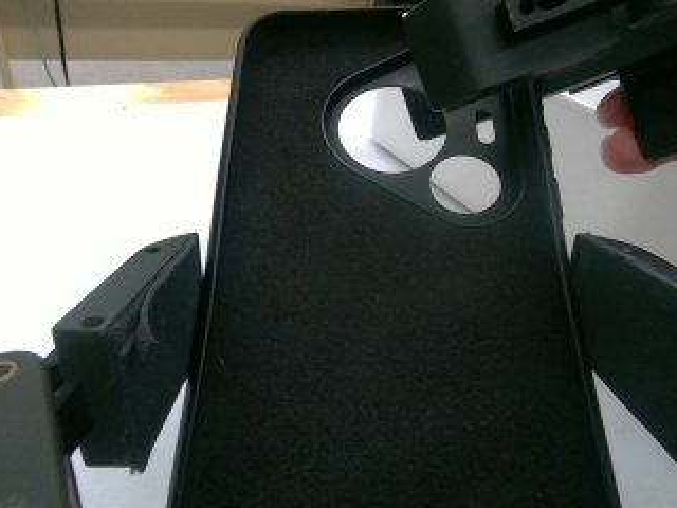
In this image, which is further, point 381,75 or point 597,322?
point 381,75

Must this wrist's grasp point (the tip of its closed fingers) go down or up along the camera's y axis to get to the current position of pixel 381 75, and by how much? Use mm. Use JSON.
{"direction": "up", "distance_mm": 53}

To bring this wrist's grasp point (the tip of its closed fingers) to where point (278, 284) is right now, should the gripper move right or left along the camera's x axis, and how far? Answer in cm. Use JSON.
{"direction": "left", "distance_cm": 2.2}

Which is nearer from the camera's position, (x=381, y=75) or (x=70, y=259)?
(x=381, y=75)

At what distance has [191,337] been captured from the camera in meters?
0.084

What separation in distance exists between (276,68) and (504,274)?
74 millimetres

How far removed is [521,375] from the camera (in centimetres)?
8.1

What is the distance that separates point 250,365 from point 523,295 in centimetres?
5.3

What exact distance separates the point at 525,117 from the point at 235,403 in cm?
8.6

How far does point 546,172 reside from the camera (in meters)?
0.099

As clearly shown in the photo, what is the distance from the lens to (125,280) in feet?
0.240

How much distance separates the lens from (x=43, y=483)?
1.67 inches

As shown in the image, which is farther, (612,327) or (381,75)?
(381,75)

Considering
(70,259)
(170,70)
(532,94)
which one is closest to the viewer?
(532,94)

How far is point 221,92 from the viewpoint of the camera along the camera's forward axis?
0.457 metres

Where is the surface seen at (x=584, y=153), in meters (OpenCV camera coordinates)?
(0.129, -0.053, 0.240)

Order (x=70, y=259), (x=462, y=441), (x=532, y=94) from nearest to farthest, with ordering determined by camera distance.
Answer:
(x=462, y=441)
(x=532, y=94)
(x=70, y=259)

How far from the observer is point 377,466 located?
0.244ft

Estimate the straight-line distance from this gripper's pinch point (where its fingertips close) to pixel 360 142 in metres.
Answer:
0.274

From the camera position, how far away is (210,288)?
0.090 meters

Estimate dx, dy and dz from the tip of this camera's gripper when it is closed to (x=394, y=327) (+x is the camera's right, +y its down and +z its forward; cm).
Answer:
(0.1, 0.7, -2.6)

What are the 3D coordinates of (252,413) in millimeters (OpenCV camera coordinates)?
(-15, 27, 78)

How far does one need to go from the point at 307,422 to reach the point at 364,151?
0.987 ft

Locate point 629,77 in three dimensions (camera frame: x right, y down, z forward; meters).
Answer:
(0.092, -0.056, 0.144)

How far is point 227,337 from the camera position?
0.085 metres

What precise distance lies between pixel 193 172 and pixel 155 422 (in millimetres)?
240

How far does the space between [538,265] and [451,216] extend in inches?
0.78
